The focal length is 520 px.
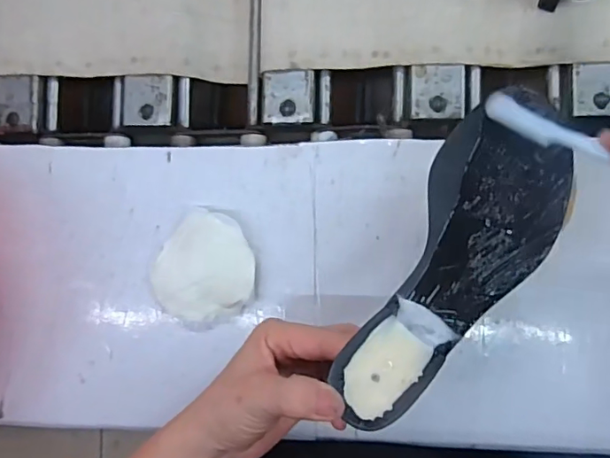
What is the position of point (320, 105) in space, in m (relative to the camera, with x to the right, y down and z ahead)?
(0.014, -0.112, 0.471)

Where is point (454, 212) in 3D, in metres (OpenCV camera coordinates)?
(0.092, -0.011, 0.325)

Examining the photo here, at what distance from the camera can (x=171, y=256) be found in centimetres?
42.2

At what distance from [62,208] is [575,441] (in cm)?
44.5

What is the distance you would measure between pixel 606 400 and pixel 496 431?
0.084m

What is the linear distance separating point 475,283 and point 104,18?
403mm

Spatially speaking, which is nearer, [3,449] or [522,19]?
[522,19]

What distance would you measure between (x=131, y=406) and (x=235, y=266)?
0.154m

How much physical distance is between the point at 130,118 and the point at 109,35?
0.260 feet

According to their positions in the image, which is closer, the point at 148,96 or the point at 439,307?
the point at 439,307

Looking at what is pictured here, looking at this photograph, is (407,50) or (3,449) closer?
(407,50)

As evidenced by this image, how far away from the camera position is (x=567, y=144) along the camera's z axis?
0.306m

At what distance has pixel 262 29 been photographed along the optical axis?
47.5cm

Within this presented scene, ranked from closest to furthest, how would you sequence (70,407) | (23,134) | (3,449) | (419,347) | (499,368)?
(419,347) → (499,368) → (70,407) → (23,134) → (3,449)

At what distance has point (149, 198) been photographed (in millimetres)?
442

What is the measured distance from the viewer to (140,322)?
433 mm

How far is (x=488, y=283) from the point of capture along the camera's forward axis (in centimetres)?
31.8

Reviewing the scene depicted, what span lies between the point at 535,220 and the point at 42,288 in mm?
393

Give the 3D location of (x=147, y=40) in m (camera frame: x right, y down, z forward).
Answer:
(-0.147, -0.176, 0.477)

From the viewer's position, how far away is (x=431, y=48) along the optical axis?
44.8 centimetres

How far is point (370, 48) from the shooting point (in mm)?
458

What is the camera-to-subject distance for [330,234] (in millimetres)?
420

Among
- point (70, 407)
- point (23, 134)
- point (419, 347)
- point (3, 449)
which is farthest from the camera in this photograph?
point (3, 449)
